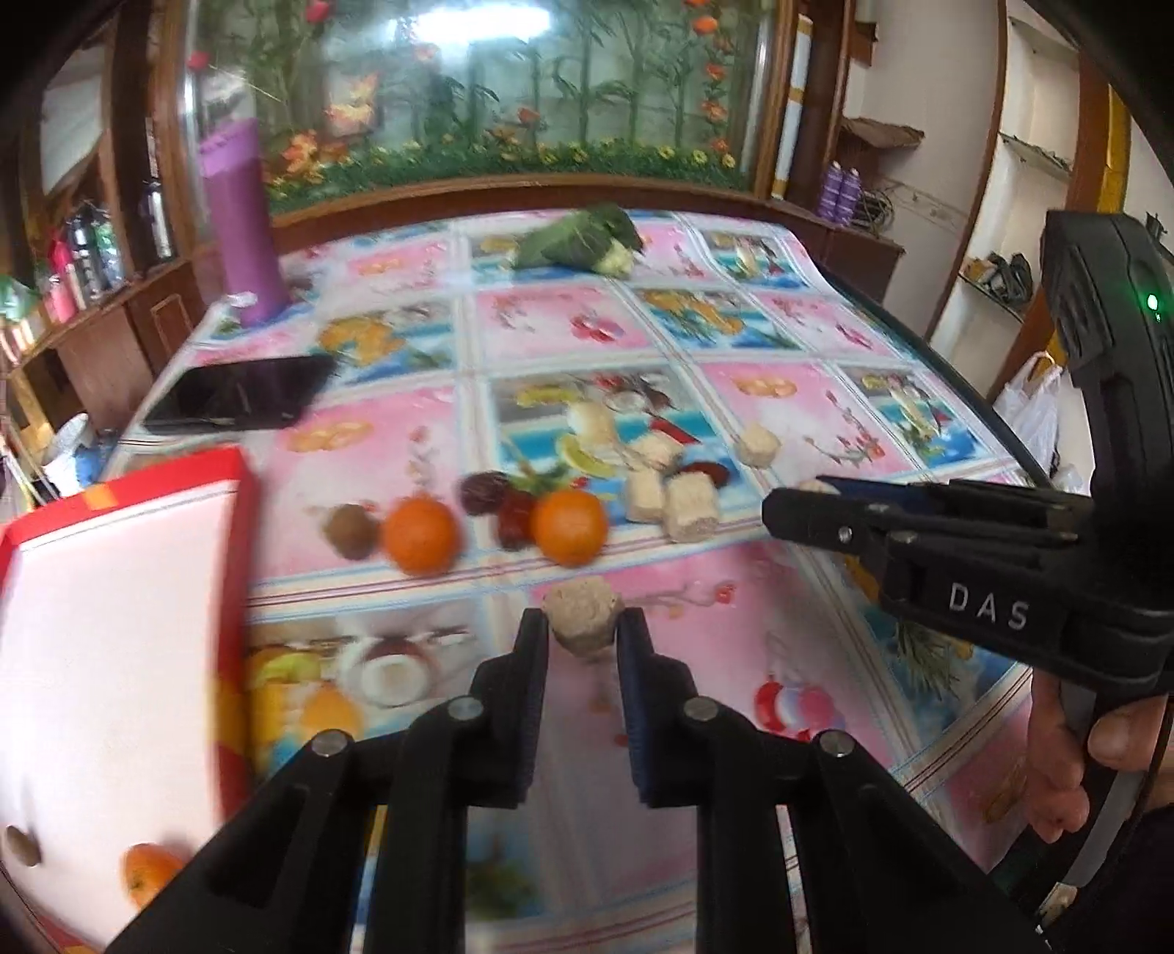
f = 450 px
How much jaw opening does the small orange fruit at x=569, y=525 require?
0.030 m
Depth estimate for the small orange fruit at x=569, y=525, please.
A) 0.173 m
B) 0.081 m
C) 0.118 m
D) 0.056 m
A)
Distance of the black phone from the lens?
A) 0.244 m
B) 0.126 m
A)
